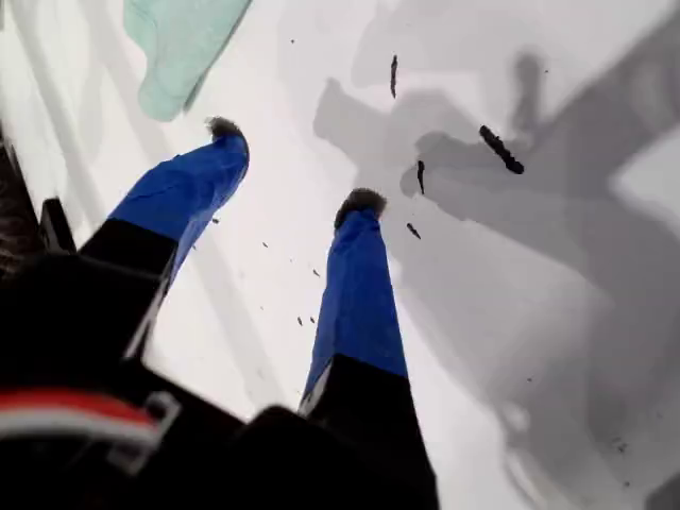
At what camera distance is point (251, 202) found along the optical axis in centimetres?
23.0

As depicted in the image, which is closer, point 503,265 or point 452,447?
point 503,265

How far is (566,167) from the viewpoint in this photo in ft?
0.43

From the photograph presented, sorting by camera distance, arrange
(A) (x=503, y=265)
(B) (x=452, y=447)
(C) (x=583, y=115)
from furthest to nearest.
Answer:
(B) (x=452, y=447), (A) (x=503, y=265), (C) (x=583, y=115)

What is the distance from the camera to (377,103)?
16.6 cm

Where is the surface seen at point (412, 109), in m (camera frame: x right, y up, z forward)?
(0.023, 0.044, 0.158)

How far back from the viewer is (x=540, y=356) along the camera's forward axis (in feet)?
0.51

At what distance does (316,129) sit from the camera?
189 millimetres

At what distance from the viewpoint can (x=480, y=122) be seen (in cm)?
14.4

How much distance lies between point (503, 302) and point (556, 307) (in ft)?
0.05

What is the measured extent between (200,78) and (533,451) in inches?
7.69

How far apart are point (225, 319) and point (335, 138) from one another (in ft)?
0.44

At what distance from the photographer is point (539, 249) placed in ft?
0.47

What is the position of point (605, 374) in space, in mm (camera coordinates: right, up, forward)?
(73, -32, 142)

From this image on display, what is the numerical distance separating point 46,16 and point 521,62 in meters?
0.32

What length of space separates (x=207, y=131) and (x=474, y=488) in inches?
7.23

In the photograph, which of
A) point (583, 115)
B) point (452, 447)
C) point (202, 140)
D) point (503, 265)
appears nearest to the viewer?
point (583, 115)

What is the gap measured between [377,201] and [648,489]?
0.12 m

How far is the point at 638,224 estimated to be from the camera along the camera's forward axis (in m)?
0.12

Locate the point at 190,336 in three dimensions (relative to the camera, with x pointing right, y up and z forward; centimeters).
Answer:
(-8.9, -4.9, 31.7)

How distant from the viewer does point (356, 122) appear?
0.17 metres

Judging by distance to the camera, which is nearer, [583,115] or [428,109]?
[583,115]

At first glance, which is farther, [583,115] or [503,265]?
[503,265]
